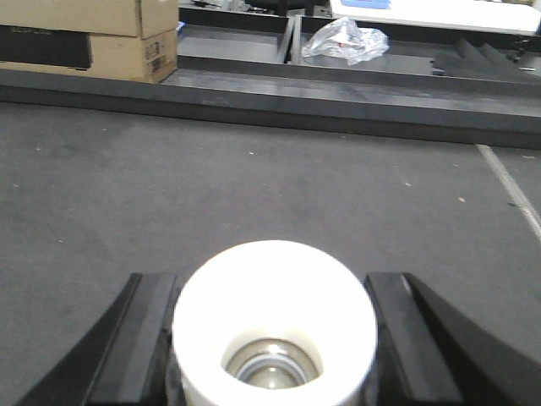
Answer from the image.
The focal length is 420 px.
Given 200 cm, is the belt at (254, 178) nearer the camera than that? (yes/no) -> Yes
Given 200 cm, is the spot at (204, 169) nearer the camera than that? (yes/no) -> Yes
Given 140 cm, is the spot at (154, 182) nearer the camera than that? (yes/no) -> Yes
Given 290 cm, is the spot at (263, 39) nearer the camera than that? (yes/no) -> Yes
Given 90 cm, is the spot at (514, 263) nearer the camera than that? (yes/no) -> Yes
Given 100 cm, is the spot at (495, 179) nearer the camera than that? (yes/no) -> Yes
